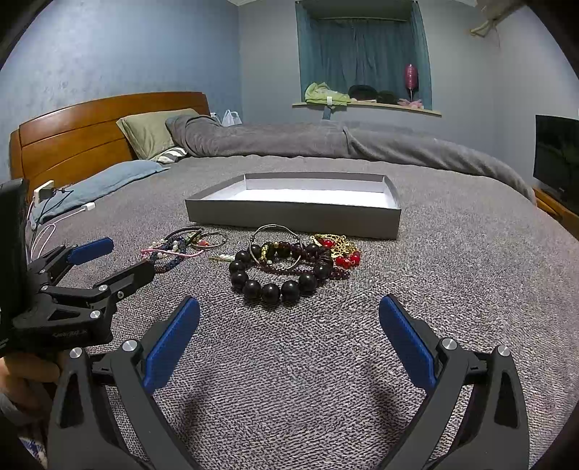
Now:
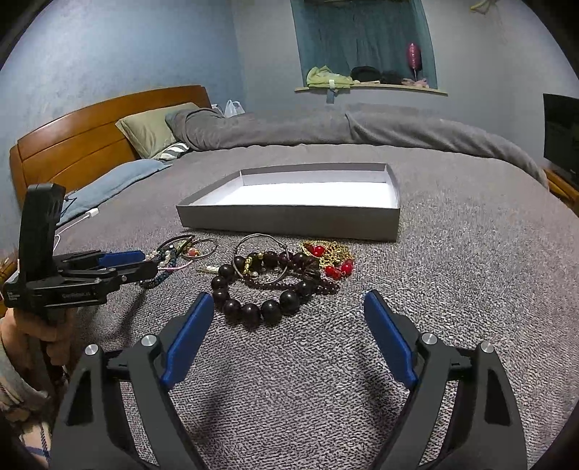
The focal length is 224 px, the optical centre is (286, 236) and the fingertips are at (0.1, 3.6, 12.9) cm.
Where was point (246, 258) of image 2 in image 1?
[263, 246]
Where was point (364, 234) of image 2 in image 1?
[368, 233]
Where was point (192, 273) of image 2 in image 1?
[205, 260]
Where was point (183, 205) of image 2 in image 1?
[193, 199]
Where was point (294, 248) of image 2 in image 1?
[306, 240]
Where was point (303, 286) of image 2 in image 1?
[320, 270]
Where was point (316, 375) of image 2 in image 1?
[336, 349]
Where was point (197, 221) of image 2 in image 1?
[205, 216]
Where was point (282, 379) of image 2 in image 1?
[304, 355]
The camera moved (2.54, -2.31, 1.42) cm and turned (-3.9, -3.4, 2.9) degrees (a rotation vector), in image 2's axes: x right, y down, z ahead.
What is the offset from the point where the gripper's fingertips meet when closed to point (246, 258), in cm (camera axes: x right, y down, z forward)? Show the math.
In image 1: (263, 246)
Lens distortion: small
With the camera's turn undone = (263, 246) rotated by (3.9, 3.4, -2.9) degrees = (277, 232)
Shift in x = 277 - 246 = 31 px
Pixels from centre = 277 - 286 = -9 px
Depth = (focal length × move right - pixels from centre × move ahead) / shift = (224 × 2.54 - (-9) × 1.42) / 31 = (568.96 - (-12.78)) / 31 = 581.74 / 31 = 18.8 cm
Right of the camera = (x - centre x) × depth / focal length = (246 - 286) × 18.8 / 224 = -3.4 cm
Down from the camera = (y - centre y) × depth / focal length = (258 - 236) × 18.8 / 224 = 1.8 cm
Offset = (right, down, depth) - fingertips = (-3.4, 1.8, 18.8) - (0.1, 3.6, 12.9) = (-3.5, -1.8, 5.9) cm
Would the fingertips close on that exact spot? no
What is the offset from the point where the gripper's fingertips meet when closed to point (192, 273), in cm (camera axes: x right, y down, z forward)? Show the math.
In image 1: (205, 260)
Lens distortion: too large to triangulate
Depth by eye ≈ 20.7 cm
Right of the camera ≈ -9.4 cm
Down from the camera ≈ 3.7 cm
Offset = (right, down, depth) - fingertips = (-9.4, 3.7, 20.7) - (0.1, 3.6, 12.9) = (-9.5, 0.1, 7.8) cm
Would the fingertips close on that exact spot? no
